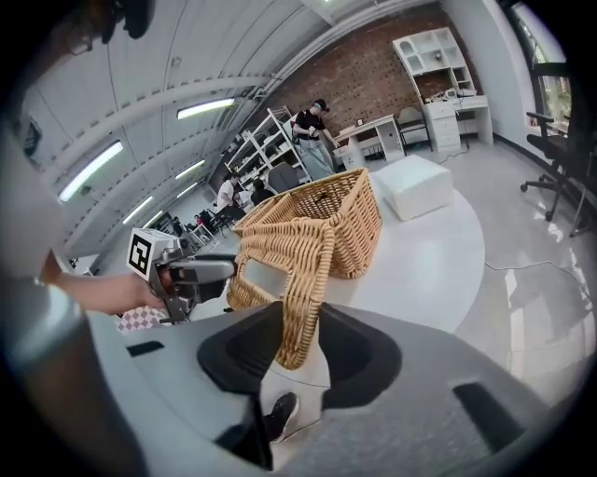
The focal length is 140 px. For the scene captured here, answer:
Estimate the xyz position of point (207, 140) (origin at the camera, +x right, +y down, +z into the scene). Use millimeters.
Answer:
(-2722, -2872, 3270)

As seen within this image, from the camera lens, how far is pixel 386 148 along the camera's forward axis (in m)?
2.036

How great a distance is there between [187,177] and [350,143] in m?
6.231

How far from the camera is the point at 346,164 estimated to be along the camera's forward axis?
98.83 inches

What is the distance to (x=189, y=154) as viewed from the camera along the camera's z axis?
3.529 meters

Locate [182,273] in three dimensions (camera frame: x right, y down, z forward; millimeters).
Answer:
(-179, 55, 176)

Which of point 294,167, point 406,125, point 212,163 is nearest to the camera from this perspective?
point 406,125

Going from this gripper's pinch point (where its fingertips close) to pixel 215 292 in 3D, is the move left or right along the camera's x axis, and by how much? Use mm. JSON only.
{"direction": "left", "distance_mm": 150}

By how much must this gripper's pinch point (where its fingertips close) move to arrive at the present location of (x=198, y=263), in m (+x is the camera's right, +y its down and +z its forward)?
(-0.152, -0.012, 0.086)

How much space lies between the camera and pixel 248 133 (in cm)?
307.7

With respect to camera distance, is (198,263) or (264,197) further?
(264,197)

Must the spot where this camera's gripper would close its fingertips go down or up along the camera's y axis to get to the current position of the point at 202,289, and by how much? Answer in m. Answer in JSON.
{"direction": "down", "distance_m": 0.039}

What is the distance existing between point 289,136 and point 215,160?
167.23 inches

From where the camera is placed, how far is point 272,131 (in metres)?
3.232

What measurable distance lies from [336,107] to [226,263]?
11.136 ft

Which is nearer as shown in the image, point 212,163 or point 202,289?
point 202,289

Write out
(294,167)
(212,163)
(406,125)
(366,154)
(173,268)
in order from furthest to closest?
(212,163), (294,167), (366,154), (406,125), (173,268)

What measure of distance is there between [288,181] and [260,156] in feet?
7.893

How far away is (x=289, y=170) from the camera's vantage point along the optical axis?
1.936 metres

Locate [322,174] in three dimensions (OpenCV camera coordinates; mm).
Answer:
(498, -1382, 2961)

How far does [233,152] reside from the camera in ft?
13.204

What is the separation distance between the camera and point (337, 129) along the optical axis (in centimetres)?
251.0

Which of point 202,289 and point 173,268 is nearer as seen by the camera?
point 173,268

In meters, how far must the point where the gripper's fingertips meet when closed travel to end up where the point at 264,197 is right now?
2.330

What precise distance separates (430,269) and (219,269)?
0.304 m

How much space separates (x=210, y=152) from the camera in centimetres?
443.2

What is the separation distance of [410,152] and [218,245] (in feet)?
16.099
